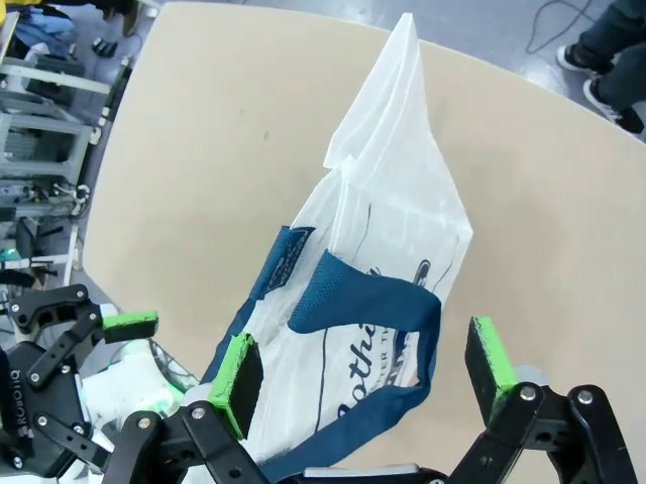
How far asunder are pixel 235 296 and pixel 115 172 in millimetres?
361

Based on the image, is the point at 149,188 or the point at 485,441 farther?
the point at 149,188

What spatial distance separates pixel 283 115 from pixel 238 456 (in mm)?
475

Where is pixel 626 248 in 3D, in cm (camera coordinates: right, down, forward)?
(35.1, 0.0, 33.0)

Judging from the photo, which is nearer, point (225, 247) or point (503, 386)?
point (503, 386)

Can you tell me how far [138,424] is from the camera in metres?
0.085

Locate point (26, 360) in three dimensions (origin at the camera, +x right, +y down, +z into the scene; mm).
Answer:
(-184, 68, 162)

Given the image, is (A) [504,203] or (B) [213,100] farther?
(B) [213,100]

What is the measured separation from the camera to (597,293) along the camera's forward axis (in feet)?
1.130

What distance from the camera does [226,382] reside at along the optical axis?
10.5cm

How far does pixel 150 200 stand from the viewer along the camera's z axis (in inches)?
22.47

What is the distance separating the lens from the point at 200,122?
53.6 centimetres

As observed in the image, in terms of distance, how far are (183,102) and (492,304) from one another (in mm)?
556

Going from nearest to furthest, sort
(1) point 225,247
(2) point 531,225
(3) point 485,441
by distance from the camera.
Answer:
(3) point 485,441 → (2) point 531,225 → (1) point 225,247

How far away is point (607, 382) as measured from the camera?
33.3 centimetres

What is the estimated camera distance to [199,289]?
0.532 m

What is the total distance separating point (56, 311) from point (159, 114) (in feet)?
1.574

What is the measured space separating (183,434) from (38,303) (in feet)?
0.590

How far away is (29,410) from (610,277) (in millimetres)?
538

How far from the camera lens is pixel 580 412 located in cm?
7.4

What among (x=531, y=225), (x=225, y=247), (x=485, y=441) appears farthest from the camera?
(x=225, y=247)

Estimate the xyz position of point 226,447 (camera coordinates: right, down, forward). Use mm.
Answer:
(-25, 49, 79)

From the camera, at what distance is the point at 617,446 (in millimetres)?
59
